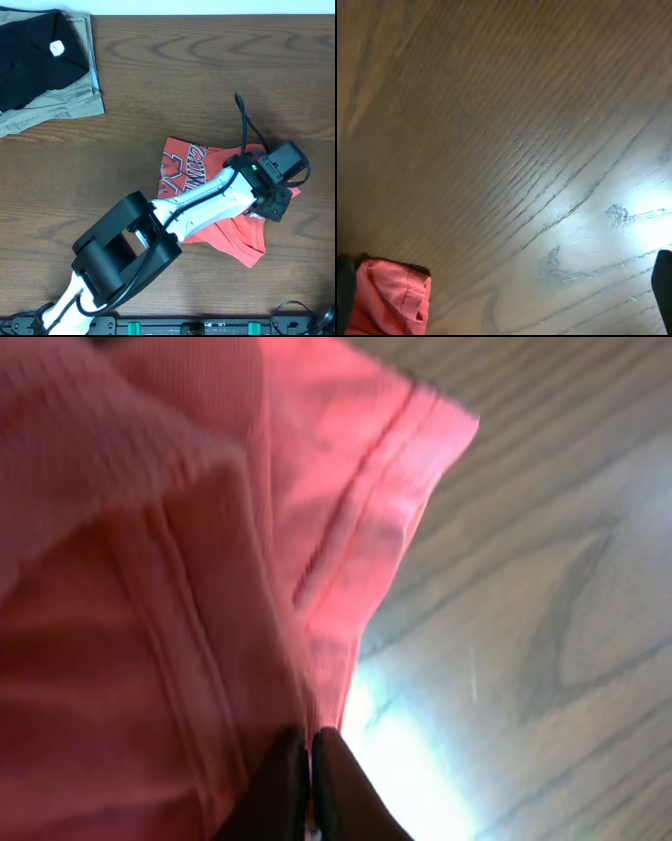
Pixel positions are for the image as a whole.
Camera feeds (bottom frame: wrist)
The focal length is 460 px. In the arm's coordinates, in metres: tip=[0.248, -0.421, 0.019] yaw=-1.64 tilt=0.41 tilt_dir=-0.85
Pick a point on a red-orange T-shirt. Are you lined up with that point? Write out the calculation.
Red-orange T-shirt: at (70, 618)
Going straight down, the gripper lands at: (285, 714)
Error right in the image ≈ -0.045 m
Error up in the image ≈ 0.028 m
Image right, in the arm's axes = (cos(yaw), sin(yaw)) = (cos(-1.64), sin(-1.64)) = (-0.069, -0.998)
Image up, in the arm's axes = (-sin(yaw), cos(yaw)) = (0.998, -0.069)
Move = error right × image right + error up × image up = -0.045 × (-0.069, -0.998) + 0.028 × (0.998, -0.069) = (0.031, 0.043) m
New position = tip + move = (0.248, -0.421) + (0.031, 0.043) = (0.279, -0.378) m
Length of the move = √(0.031² + 0.043²) = 0.053 m
Lined up (within 0.02 m)? 0.053 ≥ 0.02, so no
